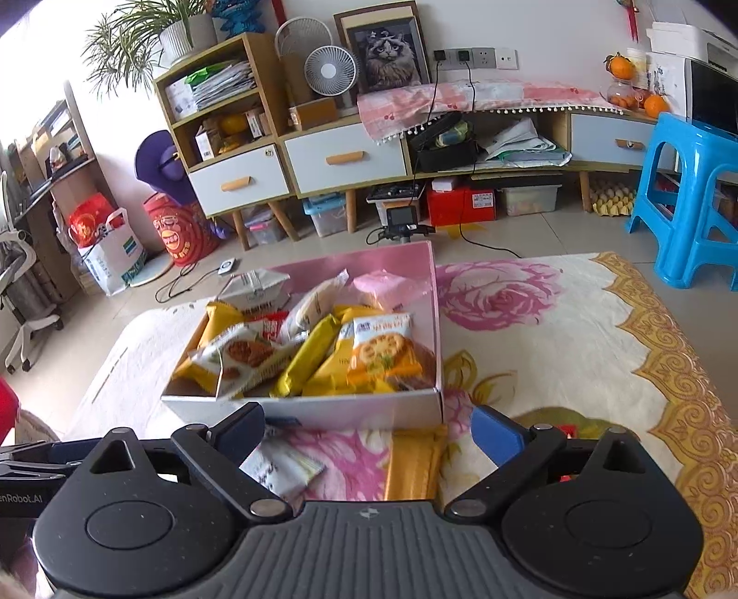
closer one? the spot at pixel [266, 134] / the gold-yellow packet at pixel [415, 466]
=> the gold-yellow packet at pixel [415, 466]
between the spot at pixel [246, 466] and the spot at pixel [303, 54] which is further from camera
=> the spot at pixel [303, 54]
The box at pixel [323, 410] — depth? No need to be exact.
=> approximately 24 centimetres
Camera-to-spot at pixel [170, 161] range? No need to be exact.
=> approximately 103 centimetres
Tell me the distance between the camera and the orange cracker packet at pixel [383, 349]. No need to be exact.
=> approximately 23 centimetres
